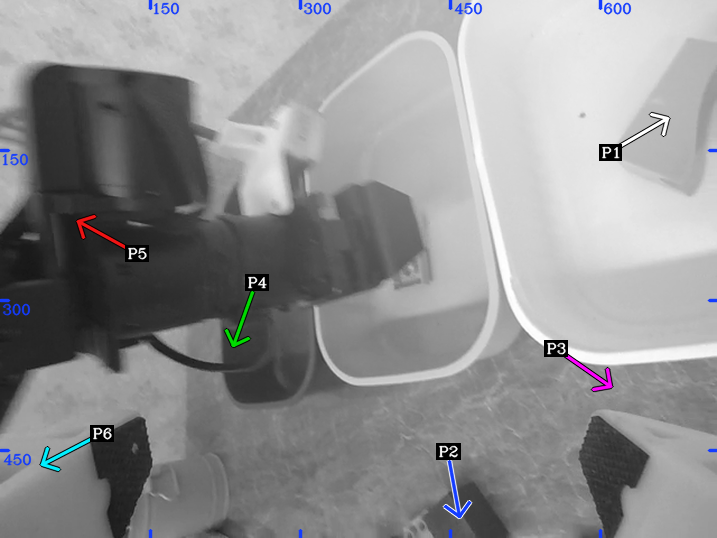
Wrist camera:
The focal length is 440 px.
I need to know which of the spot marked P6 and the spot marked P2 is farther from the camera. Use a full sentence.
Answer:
Between the spot marked P6 and the spot marked P2, the object deeper in the scene is the spot marked P2.
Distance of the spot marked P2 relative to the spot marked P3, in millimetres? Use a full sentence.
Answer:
Measured point to point, the spot marked P3 and the spot marked P2 are 125 millimetres apart.
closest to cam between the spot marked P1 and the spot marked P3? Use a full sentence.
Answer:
In this photo, of the spot marked P1 and the spot marked P3, the one closer to the camera is the spot marked P1.
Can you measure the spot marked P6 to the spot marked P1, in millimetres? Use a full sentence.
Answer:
The spot marked P1 lies at a distance from the spot marked P6 of about 274 millimetres.
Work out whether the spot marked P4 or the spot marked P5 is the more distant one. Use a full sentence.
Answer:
Between the spot marked P4 and the spot marked P5, the object deeper in the scene is the spot marked P4.
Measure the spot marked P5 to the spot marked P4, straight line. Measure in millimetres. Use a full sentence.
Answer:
The spot marked P4 lies at a distance from the spot marked P5 of about 301 millimetres.
